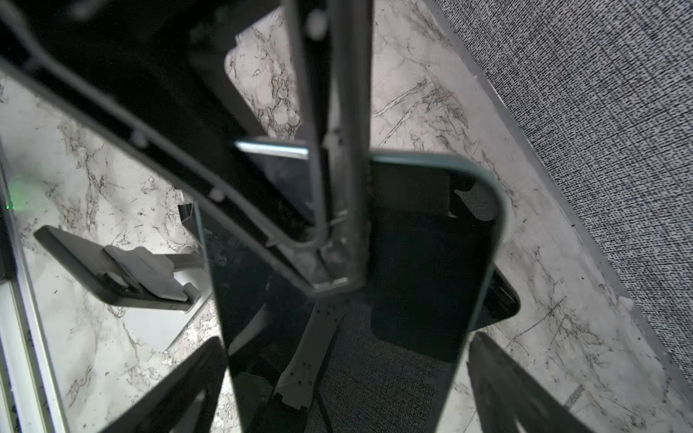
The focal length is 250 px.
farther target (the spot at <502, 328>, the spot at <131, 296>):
the spot at <502, 328>
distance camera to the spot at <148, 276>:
0.21 m
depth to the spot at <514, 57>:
0.42 m
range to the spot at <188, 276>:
0.30 m
